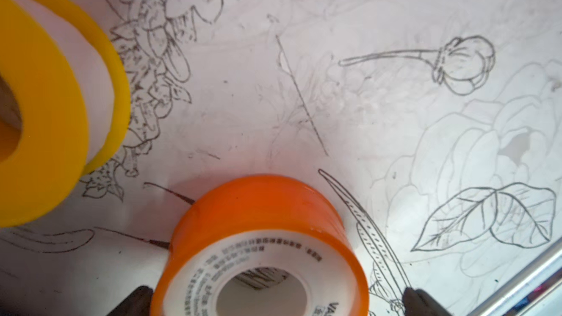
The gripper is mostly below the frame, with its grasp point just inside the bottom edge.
[request] Horizontal and vertical move so the jaws point at the orange spool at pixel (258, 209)? Roughly is fine. Say it as you would aloud.
[reply] Left: one centimetre, up: three centimetres
